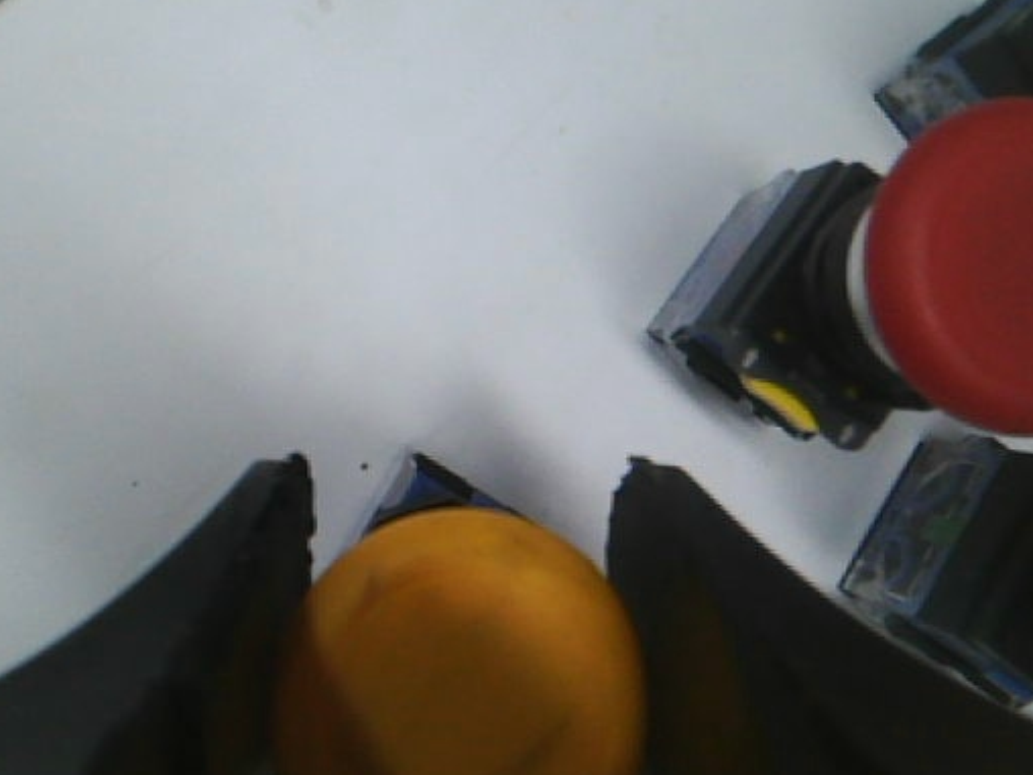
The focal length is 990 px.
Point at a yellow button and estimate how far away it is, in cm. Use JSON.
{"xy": [462, 676], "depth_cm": 9.6}
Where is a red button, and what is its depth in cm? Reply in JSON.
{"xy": [1001, 257], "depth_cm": 11.0}
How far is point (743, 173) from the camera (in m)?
0.187
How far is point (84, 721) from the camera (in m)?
0.067
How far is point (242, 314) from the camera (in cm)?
17.2
